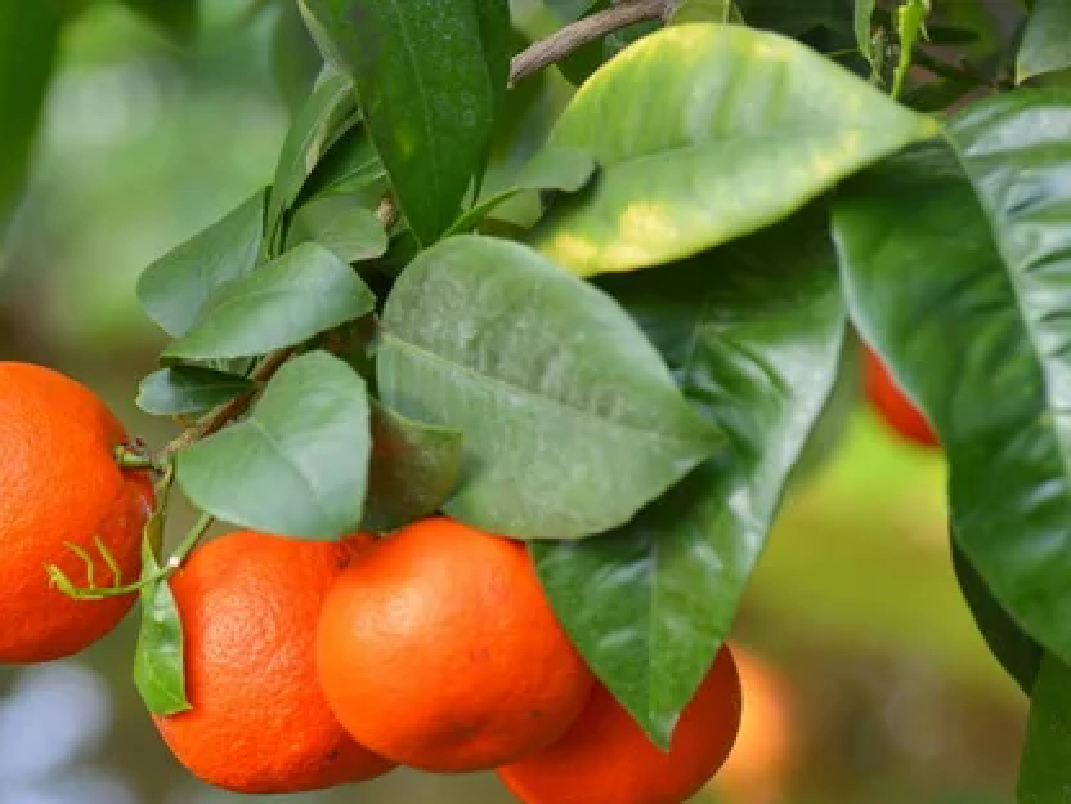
Query: i need the depth for the green leaf near (735, 496)
Result: Approximately 0.504 metres
Query: How far from the camera would you say the orange near (9, 508) is?
Result: Approximately 0.564 metres
Query: The point at (390, 367) — depth?
Result: Approximately 0.536 metres
Query: Does the gap between the lens and the orange fruit cluster near (266, 619) exceed 0.4 metres? Reply YES or NO.
Result: YES
